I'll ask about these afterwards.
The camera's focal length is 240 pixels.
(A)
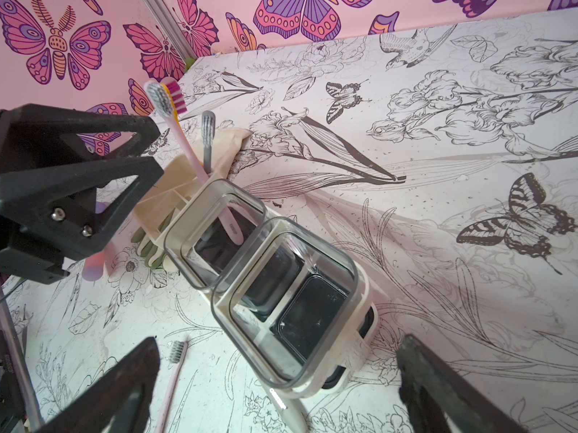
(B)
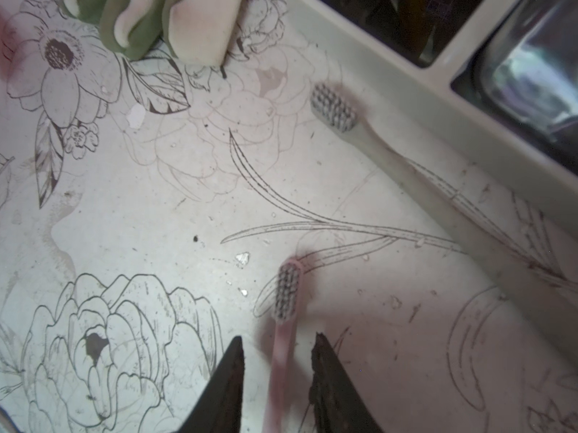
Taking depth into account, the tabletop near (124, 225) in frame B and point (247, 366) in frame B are 8.9 cm apart.
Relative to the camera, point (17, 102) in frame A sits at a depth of 48.6 cm.
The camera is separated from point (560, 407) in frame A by 16.5 cm.
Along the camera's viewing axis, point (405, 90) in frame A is 34.4 cm out.
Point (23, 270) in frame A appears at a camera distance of 13.7 cm.
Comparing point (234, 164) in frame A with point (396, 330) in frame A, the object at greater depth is point (234, 164) in frame A.
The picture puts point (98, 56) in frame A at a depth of 57.7 cm.
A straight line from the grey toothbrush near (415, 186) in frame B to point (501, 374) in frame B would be 6.8 cm long.
